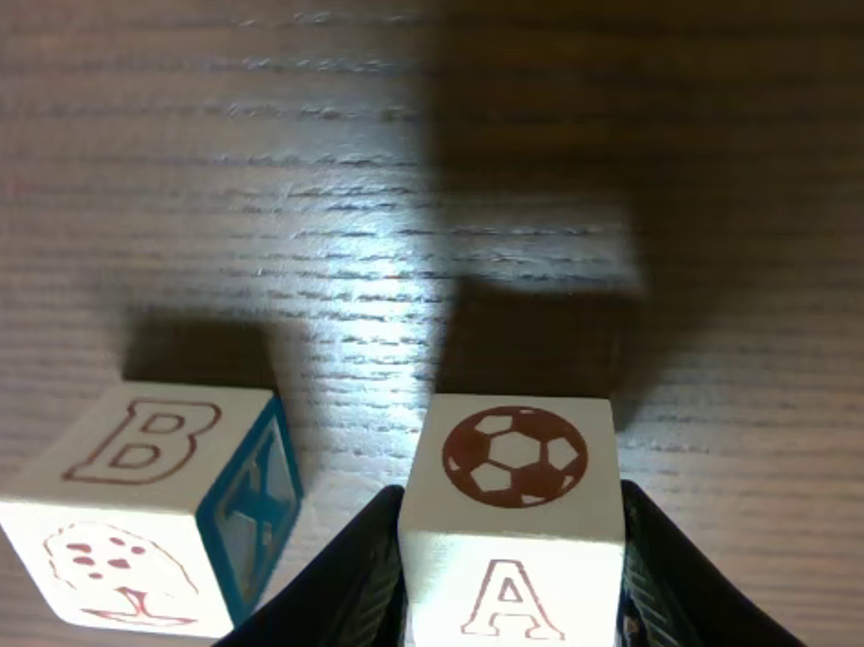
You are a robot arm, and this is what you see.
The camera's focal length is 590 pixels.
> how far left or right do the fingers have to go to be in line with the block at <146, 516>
4.8 cm left
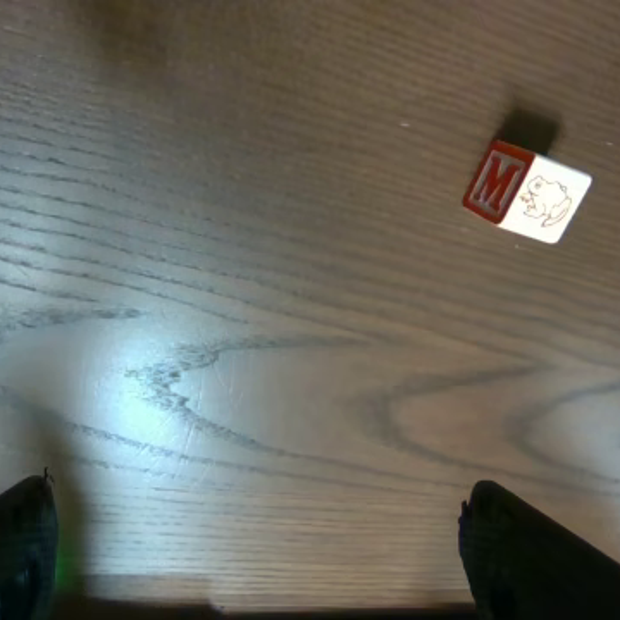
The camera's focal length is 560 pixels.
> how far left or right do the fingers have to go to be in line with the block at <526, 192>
10.2 cm right
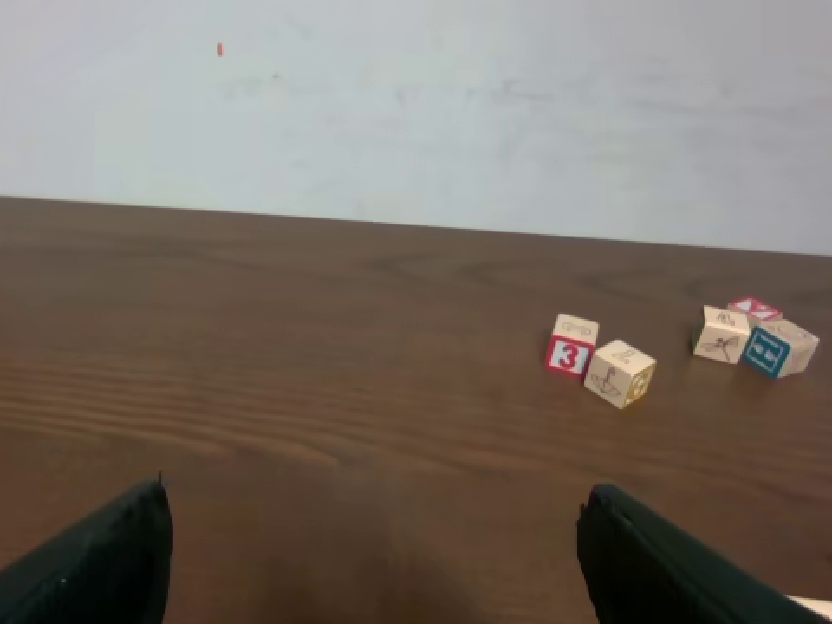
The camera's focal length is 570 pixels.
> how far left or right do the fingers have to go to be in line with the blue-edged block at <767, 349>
28.0 cm right
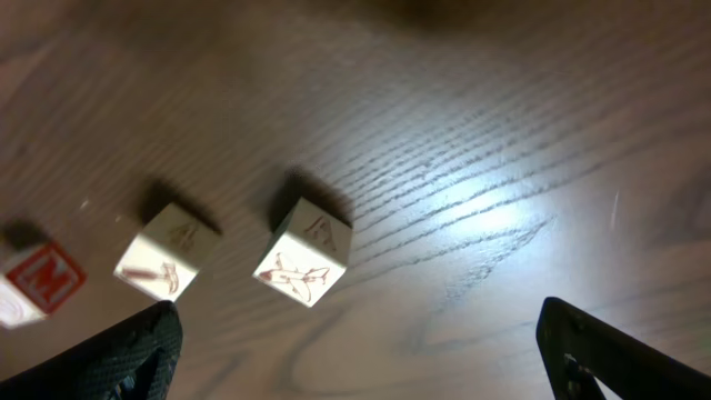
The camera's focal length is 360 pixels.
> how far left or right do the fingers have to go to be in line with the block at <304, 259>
1.9 cm left
